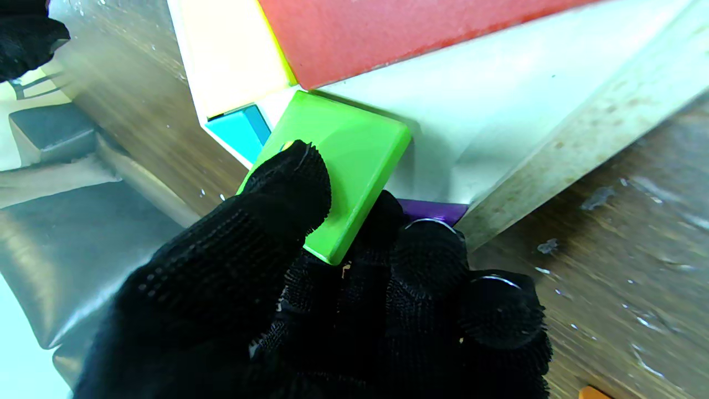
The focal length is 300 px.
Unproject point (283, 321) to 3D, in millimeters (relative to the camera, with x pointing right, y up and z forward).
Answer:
(-23, -41, 112)

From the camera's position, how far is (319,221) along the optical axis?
0.086 metres

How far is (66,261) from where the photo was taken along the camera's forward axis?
1.256 feet

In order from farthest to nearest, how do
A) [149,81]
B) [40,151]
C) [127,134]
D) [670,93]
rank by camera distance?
[40,151]
[127,134]
[149,81]
[670,93]

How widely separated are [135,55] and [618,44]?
0.883ft

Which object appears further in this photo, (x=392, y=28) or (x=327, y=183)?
(x=327, y=183)

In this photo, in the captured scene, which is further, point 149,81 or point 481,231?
point 149,81

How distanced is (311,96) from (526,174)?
71mm

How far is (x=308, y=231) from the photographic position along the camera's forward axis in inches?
3.16

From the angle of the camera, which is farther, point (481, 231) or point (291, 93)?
point (291, 93)

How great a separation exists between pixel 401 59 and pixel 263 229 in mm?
51

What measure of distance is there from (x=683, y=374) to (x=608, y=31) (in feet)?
0.338

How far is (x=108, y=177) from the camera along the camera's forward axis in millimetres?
475

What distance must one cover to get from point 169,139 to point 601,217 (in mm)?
324

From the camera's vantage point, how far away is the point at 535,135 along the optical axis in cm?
6.6

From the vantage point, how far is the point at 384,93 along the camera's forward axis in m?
0.086

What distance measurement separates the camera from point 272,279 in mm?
66

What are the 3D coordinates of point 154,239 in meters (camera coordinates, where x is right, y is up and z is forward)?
(-0.266, -0.039, 0.419)

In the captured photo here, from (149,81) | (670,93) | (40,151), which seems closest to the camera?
(670,93)

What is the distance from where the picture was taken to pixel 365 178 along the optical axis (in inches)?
3.82

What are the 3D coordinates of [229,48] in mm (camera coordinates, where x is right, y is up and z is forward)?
(-45, 62, 115)

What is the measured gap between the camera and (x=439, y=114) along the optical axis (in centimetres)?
7.9

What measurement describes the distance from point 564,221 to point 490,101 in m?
0.041
